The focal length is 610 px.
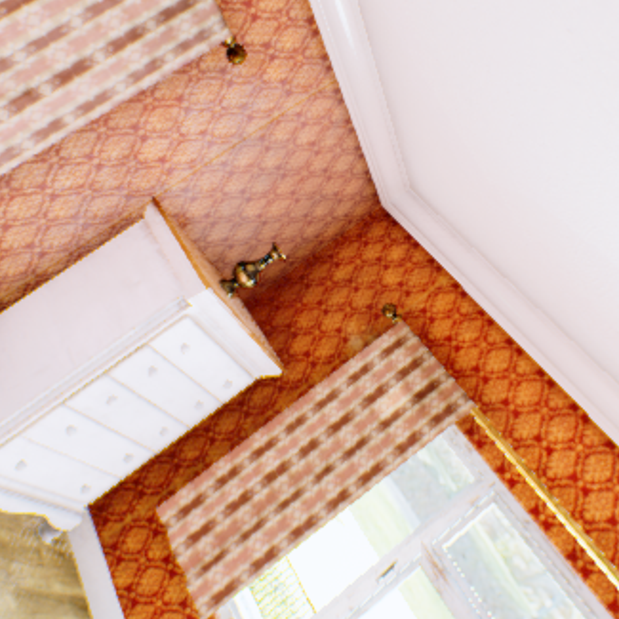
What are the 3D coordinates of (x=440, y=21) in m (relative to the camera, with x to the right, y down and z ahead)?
(0.58, -1.27, 2.48)

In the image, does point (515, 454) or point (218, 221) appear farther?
point (218, 221)

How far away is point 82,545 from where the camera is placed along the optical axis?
4187mm

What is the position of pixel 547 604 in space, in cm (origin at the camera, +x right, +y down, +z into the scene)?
(2453, 2935, 6522)

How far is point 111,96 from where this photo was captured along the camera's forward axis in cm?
281

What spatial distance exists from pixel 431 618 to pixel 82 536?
238ft

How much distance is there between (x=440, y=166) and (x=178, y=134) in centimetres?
158

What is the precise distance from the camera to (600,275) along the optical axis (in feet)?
9.06

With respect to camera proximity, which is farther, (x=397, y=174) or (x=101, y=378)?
(x=397, y=174)

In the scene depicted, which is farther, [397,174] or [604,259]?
[397,174]

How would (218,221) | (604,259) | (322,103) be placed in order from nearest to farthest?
(604,259)
(322,103)
(218,221)

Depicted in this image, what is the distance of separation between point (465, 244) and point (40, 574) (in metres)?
3.18

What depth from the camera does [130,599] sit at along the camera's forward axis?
3951 mm

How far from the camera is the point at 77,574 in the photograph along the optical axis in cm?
408

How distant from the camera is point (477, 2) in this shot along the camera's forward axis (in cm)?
215

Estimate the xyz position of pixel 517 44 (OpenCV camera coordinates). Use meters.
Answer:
(0.78, -1.00, 2.11)

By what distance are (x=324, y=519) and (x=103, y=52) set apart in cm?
271

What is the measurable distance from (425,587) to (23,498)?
240ft

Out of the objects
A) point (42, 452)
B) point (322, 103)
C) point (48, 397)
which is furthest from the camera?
point (322, 103)

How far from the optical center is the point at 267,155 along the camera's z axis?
3698 mm

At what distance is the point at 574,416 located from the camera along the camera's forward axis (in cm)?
356

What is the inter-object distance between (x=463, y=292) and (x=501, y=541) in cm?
7153

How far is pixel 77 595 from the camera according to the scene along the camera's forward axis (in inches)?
156
